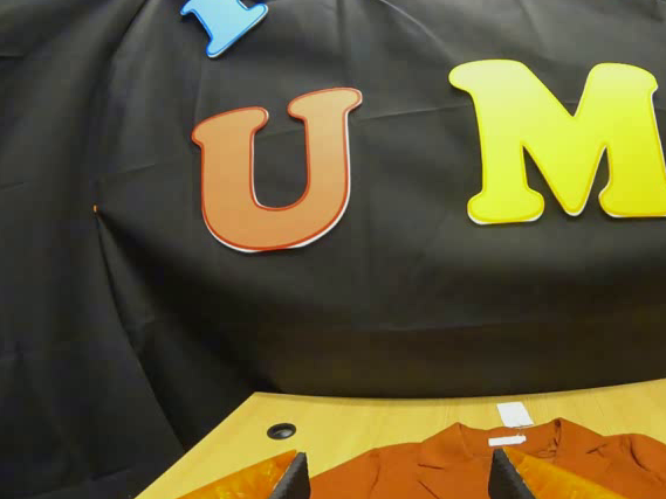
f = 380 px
Q: Can the camera see the wooden table right now?
A: yes
Q: Point to a white label.
A: (514,414)
Q: distance from camera to point (602,276)?
A: 438 mm
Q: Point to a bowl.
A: bowl not visible
